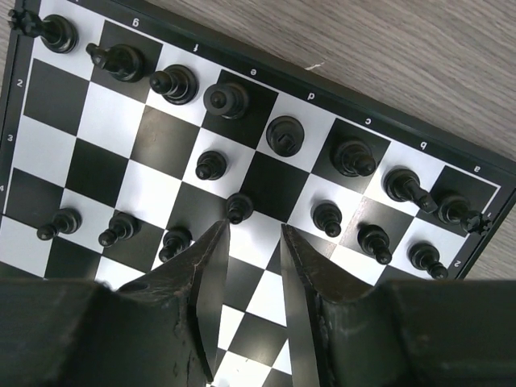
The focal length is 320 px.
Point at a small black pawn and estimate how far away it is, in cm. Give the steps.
Pixel: (373, 239)
Opposite edges: (367, 254), (386, 234)
Size in the image = √((386 - 367)² + (254 - 234)²) = 28 px
Physical size ≈ 1.5 cm
Distance from the camera = focal length × physical size / size in the image = 320 × 1.5 / 28 = 17.1 cm
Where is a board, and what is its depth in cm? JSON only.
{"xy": [93, 144], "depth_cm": 17.2}
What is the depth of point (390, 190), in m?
0.161
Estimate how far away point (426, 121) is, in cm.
17.3
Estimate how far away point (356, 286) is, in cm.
7.6
